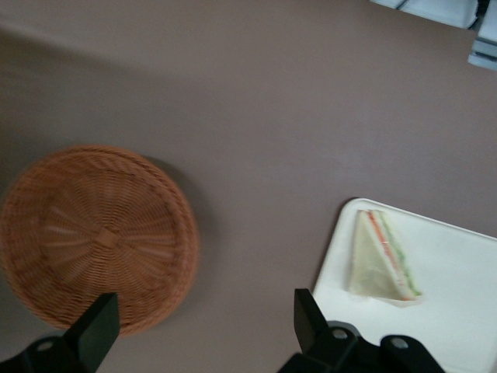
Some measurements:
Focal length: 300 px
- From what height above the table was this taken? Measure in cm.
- Around 49.3 cm
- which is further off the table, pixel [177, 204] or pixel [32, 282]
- Pixel [177, 204]
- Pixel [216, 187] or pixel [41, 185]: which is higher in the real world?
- Pixel [41, 185]
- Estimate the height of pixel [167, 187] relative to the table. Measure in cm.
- Around 6.2 cm
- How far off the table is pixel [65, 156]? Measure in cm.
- Around 5.8 cm
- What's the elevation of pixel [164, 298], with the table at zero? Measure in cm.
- Around 3.9 cm
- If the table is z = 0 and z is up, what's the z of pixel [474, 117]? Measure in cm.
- Around 0.0 cm
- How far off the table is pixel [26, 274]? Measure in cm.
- Around 3.7 cm
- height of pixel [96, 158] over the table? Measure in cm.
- Around 4.7 cm
